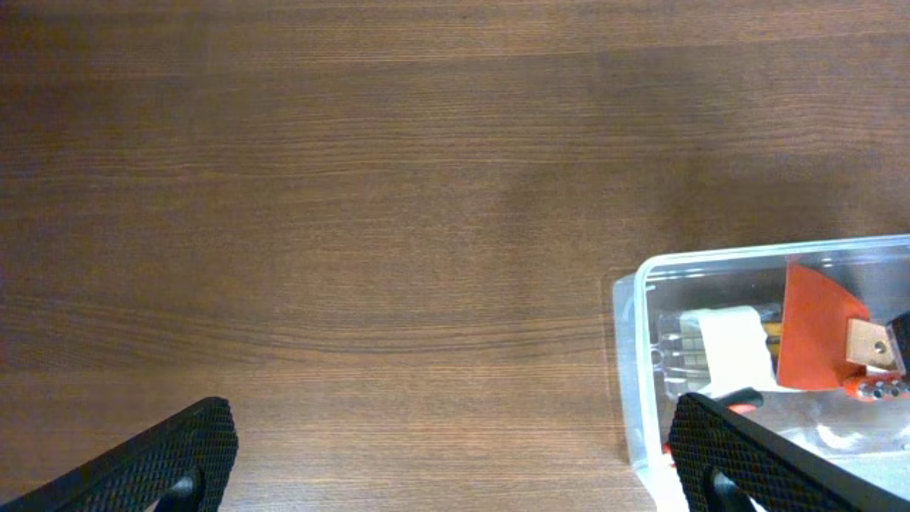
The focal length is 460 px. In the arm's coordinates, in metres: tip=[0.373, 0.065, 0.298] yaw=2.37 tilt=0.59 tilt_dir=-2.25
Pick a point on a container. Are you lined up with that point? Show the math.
Container: pixel (855, 433)
Where the gripper would land: (476, 341)
Error right in the image ≈ 0.312 m
Error up in the image ≈ -0.071 m
Image right, in the arm's axes = (cos(yaw), sin(yaw)) = (cos(2.37), sin(2.37)) = (-0.717, 0.697)
Image up, in the arm's axes = (-sin(yaw), cos(yaw)) = (-0.697, -0.717)
Move = error right × image right + error up × image up = 0.312 × (-0.717, 0.697) + (-0.071) × (-0.697, -0.717) = (-0.174, 0.268) m
Target = tip + move = (0.373, 0.065) + (-0.174, 0.268) = (0.199, 0.333) m
Length of the move = √((-0.174)² + 0.268²) = 0.320 m
Lined up (within 0.02 m)? 0.320 ≥ 0.02, so no
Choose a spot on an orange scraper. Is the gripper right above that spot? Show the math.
Orange scraper: pixel (816, 369)
Where the gripper would land: (476, 341)
Error right in the image ≈ 0.261 m
Error up in the image ≈ -0.016 m
Image right, in the arm's axes = (cos(yaw), sin(yaw)) = (cos(2.37), sin(2.37)) = (-0.717, 0.697)
Image up, in the arm's axes = (-sin(yaw), cos(yaw)) = (-0.697, -0.717)
Move = error right × image right + error up × image up = 0.261 × (-0.717, 0.697) + (-0.016) × (-0.697, -0.717) = (-0.176, 0.193) m
Target = tip + move = (0.373, 0.065) + (-0.176, 0.193) = (0.197, 0.258) m
Length of the move = √((-0.176)² + 0.193²) = 0.261 m
Lined up (within 0.02 m)? 0.261 ≥ 0.02, so no
